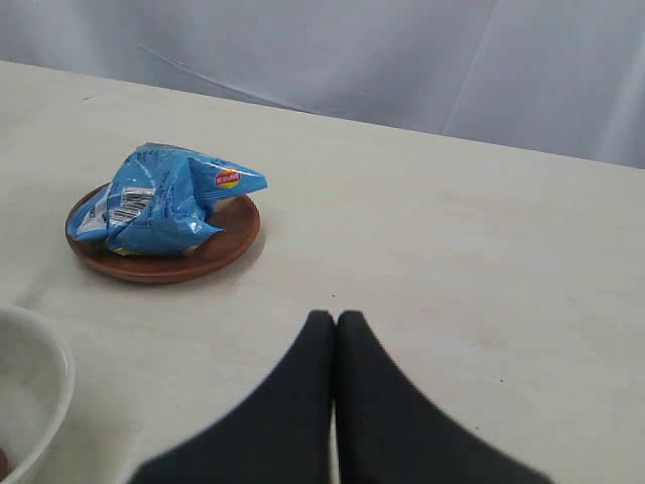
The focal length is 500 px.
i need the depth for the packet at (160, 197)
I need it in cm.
Depth: 38.6 cm.
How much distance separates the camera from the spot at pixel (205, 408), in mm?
I'd estimate 303 mm.
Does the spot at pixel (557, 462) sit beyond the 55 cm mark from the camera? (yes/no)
No.
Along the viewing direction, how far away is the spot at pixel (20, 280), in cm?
Depth: 37.1 cm.
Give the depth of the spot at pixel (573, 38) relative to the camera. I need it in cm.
Close to 71.7 cm.
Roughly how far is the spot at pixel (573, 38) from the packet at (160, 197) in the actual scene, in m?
Estimated: 0.636 m.
